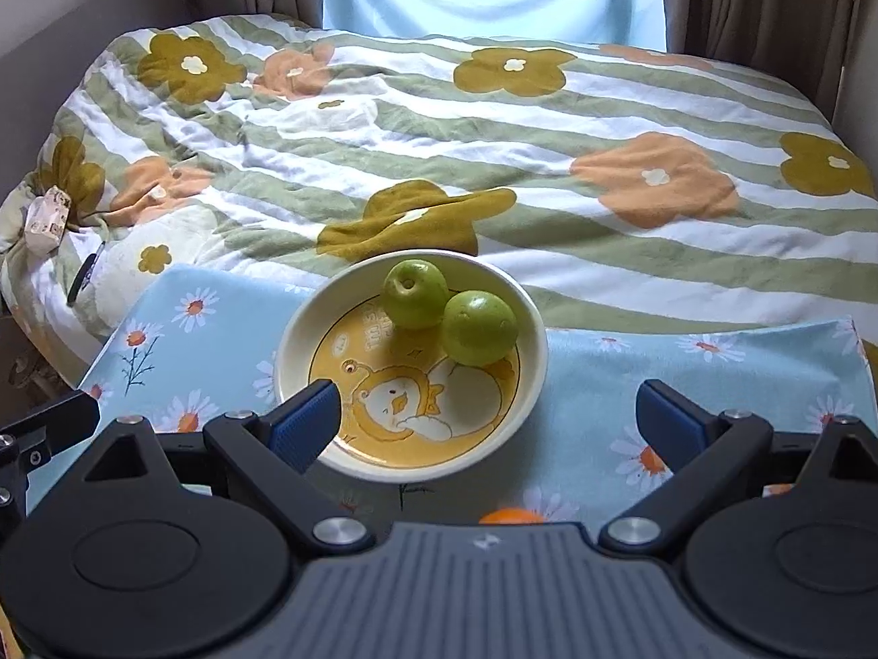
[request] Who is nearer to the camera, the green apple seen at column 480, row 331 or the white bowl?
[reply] the green apple
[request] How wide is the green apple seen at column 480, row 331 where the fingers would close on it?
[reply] around 5 cm
